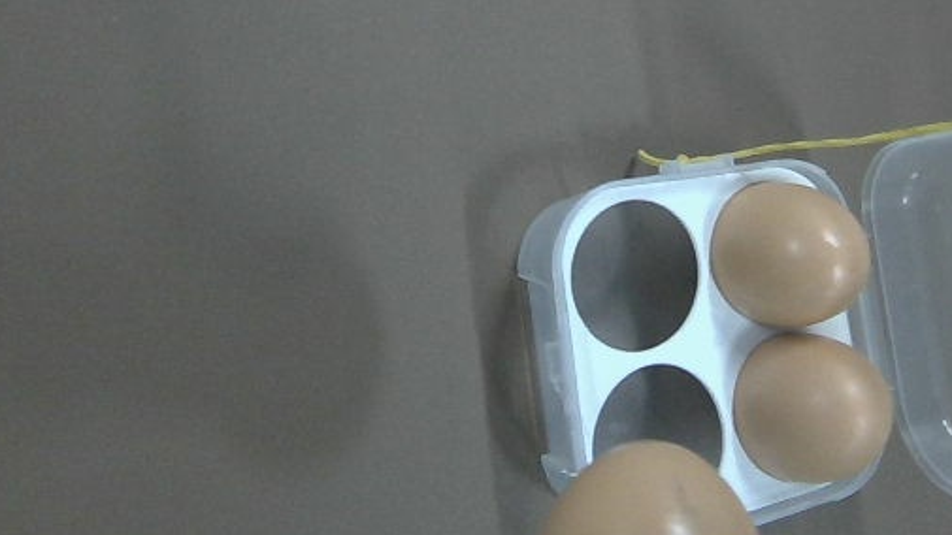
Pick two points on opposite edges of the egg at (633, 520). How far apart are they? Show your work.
Actual size ≈ 3.5 cm
Edge pixels: (547, 520), (751, 520)
Size in the image = 751 − 547 = 204 px
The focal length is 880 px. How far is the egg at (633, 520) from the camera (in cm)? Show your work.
Depth = focal length × actual size ÷ size in the image = 880 × 3.5 ÷ 204 = 15.1 cm
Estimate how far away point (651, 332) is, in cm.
27.9
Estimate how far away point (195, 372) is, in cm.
22.8
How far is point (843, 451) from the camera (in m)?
0.236
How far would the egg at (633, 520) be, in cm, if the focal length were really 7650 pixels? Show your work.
Depth = focal length × actual size ÷ size in the image = 7650 × 3.5 ÷ 204 = 131.2 cm
